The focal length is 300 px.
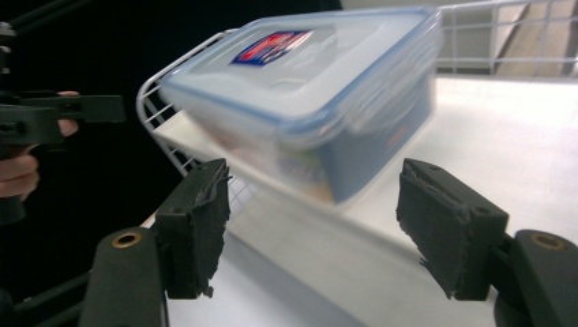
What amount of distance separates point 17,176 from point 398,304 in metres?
0.388

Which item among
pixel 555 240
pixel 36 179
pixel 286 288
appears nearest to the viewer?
pixel 555 240

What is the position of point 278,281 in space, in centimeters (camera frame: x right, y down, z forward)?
(-1.3, 15.2, 38.1)

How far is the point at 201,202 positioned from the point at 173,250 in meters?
0.013

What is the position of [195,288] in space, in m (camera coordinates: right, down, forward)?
(-0.023, 0.032, 0.075)

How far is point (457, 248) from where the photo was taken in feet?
0.237

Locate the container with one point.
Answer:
(314, 87)

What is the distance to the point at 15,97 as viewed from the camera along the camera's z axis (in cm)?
24.8

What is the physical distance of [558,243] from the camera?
2.50 inches

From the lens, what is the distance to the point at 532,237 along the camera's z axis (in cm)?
6.5

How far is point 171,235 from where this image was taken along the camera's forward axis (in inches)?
2.75

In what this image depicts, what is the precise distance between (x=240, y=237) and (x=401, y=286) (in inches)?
9.06

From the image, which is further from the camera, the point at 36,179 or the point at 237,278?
the point at 237,278

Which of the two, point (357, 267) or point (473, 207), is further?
point (357, 267)

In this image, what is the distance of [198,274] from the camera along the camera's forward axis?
74 millimetres

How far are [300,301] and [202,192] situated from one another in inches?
12.45

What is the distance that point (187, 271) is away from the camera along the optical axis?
2.86 inches

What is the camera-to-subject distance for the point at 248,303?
375mm
